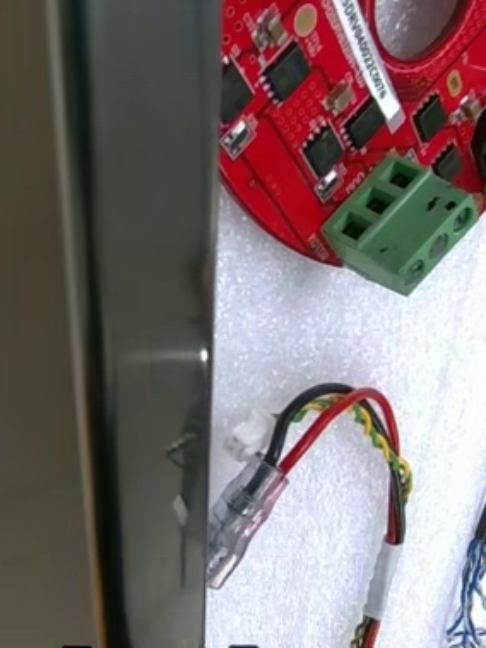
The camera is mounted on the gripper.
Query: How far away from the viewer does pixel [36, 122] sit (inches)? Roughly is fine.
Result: It's roughly 4 in from the lens.
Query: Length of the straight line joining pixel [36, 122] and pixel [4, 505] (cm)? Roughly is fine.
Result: Close to 6 cm.
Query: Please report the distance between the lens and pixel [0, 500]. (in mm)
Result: About 113 mm from the camera.
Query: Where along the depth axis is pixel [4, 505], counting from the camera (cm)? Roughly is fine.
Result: 11 cm from the camera.
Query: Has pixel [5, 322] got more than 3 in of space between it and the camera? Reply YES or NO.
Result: YES
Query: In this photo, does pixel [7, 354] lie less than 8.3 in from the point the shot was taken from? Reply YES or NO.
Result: YES
